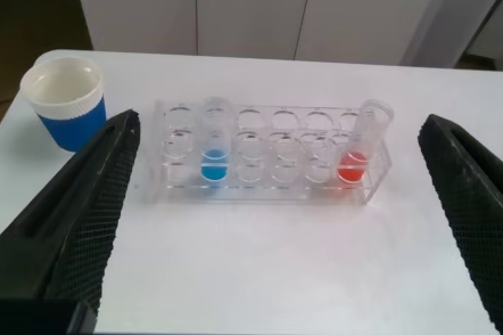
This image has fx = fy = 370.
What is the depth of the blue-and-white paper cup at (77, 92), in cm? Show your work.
Real size ≈ 7.2 cm
Opposite edges: (41, 118), (101, 76)
Size in pixels = √((101 − 41)² + (118 − 76)²) = 73 px
Distance = focal length × real size ÷ size in pixels = 370 × 7.2 ÷ 73 = 36.5 cm
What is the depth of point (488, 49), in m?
1.72
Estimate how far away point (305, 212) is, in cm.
39.8
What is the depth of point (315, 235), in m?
0.38
